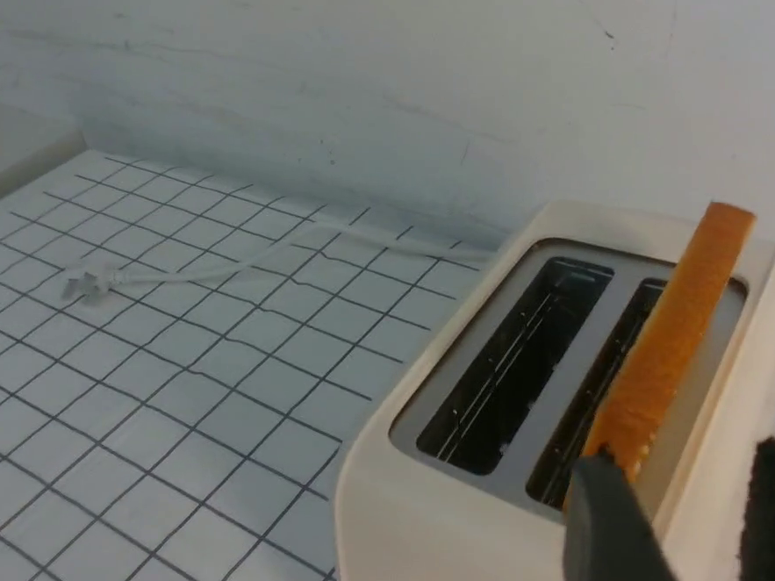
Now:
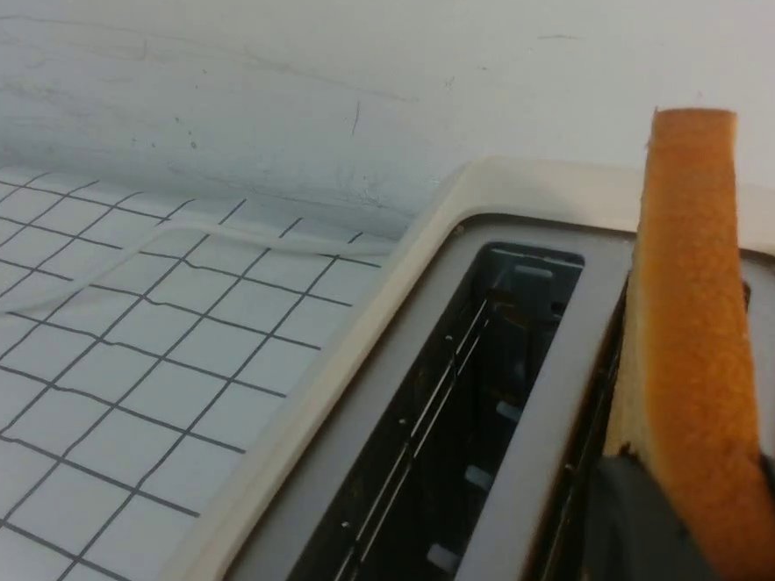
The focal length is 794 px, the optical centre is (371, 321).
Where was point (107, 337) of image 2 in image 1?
[263, 305]
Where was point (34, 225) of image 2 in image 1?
[204, 216]
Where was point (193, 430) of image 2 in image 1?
[327, 378]
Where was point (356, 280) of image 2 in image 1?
[454, 278]
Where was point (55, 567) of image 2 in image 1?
[231, 462]
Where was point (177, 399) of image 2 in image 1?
[316, 355]
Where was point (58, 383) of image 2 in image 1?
[228, 335]
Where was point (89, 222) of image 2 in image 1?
[247, 217]
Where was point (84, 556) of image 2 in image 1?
[251, 456]
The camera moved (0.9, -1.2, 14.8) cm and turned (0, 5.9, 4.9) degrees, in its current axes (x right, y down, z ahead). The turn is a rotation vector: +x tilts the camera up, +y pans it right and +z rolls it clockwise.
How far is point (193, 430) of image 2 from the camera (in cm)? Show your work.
Same point in image 1: (327, 378)
Lens distortion: small
Corrected for the turn = (327, 378) rotated by (0, -5.9, -4.9) degrees = (249, 386)
Disparity in x = 249 − 193 = 56 px
Pixels from centre = 249 − 371 = -122 px
Depth = (focal length × move right − pixels from centre × move ahead) ÷ disparity = (794 × 0.9 − (-122) × 14.8) ÷ 56 = (714.6 − (-1805.6)) ÷ 56 = 2520.2 ÷ 56 = 45.0 cm
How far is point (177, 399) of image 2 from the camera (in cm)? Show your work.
Same point in image 1: (316, 355)
Lens distortion: small
Corrected for the turn = (316, 355) rotated by (0, -5.9, -4.9) degrees = (236, 364)
Disparity in x = 236 − 177 = 59 px
Pixels from centre = 236 − 371 = -135 px
Depth = (focal length × move right − pixels from centre × move ahead) ÷ disparity = (794 × 0.9 − (-135) × 14.8) ÷ 59 = (714.6 − (-1998)) ÷ 59 = 2712.6 ÷ 59 = 46.0 cm
